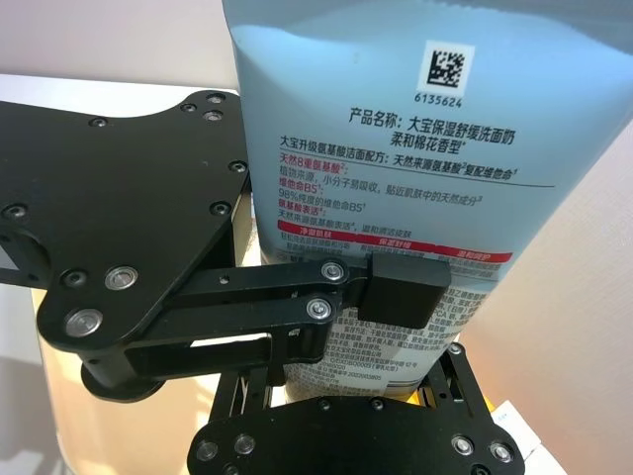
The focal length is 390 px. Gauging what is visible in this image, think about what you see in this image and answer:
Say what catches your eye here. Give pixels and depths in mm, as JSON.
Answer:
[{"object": "held squeeze tube", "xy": [396, 139], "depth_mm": 70}]

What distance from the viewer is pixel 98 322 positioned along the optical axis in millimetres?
73

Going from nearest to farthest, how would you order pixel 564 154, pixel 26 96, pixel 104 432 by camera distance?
pixel 564 154
pixel 104 432
pixel 26 96

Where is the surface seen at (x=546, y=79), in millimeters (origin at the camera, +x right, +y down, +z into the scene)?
(36, -25, 61)

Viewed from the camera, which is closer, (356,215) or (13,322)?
(356,215)

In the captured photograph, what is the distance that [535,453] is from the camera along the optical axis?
28.3 centimetres

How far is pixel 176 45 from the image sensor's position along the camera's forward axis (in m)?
0.56

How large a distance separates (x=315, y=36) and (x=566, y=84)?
4.0cm

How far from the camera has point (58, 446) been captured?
0.27 m

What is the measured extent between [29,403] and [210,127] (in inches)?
11.46

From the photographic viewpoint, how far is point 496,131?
6.7 cm

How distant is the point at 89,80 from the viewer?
573 millimetres

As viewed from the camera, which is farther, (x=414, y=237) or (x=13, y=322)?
(x=13, y=322)

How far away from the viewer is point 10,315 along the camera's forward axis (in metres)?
0.31

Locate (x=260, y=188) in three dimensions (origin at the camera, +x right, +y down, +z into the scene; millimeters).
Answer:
(-12, -10, 82)

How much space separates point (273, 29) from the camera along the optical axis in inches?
2.42

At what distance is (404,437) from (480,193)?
0.07 meters

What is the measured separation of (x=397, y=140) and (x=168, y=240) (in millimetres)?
53
